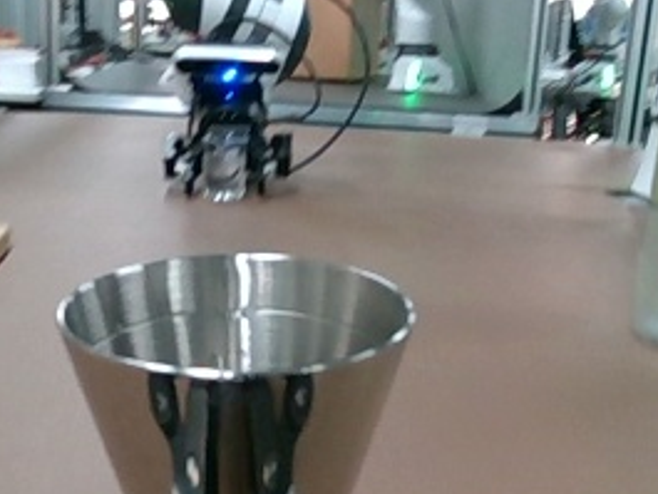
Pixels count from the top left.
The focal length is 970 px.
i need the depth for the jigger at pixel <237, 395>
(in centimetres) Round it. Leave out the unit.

11

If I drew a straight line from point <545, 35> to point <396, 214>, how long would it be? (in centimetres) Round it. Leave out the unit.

155

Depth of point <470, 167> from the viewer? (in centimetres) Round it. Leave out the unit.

137

